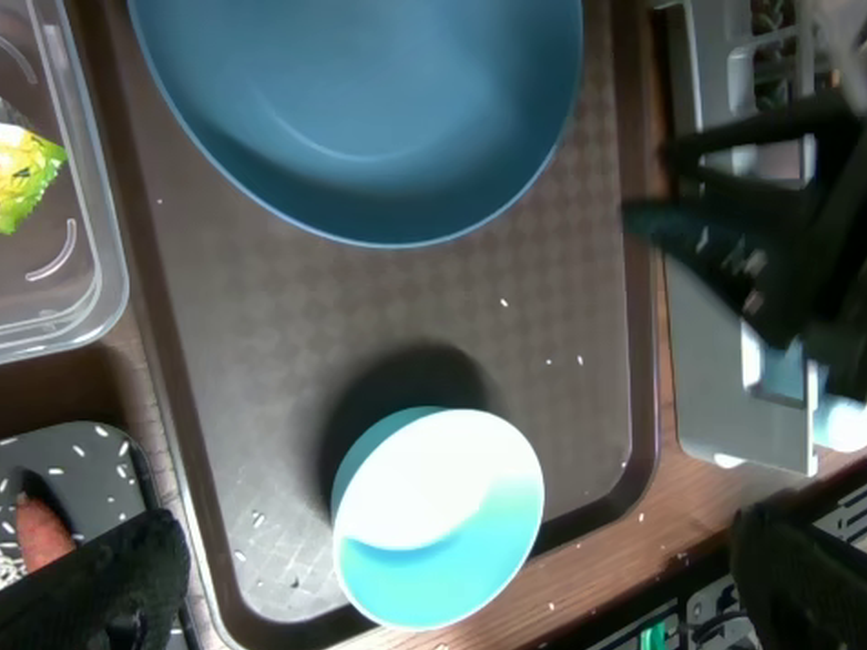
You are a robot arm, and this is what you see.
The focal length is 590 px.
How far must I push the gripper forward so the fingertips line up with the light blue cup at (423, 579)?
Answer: 0.166 m from the fingertips.
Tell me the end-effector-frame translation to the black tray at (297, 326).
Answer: You'd move 0.079 m left, 0.059 m down and 0.200 m forward.
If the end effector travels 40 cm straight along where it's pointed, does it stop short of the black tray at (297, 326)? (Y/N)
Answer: N
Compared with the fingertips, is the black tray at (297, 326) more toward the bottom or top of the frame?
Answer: The black tray at (297, 326) is nearer the top of the frame than the fingertips.
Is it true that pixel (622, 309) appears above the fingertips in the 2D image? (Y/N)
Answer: Y.
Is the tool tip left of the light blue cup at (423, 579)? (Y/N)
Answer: N
